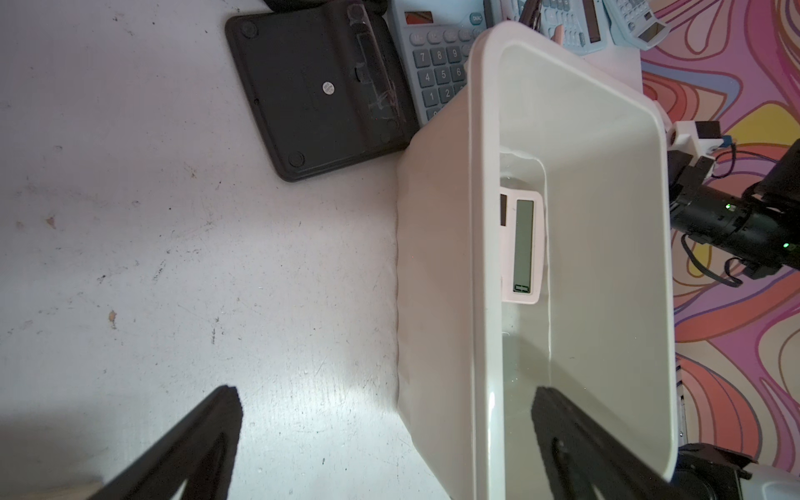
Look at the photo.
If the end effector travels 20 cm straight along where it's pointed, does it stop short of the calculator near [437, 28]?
yes
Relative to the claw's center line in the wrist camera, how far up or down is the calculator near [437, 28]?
up: 14.4 cm
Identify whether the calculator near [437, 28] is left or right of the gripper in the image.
right
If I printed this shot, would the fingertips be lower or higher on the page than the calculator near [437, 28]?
lower
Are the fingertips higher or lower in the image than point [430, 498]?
higher
